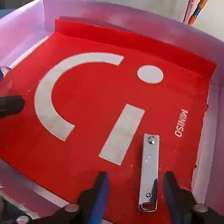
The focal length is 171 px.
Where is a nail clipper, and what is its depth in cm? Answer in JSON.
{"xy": [149, 171], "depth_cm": 13.3}
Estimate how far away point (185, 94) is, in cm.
19.0
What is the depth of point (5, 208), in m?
0.10
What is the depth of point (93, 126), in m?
0.15
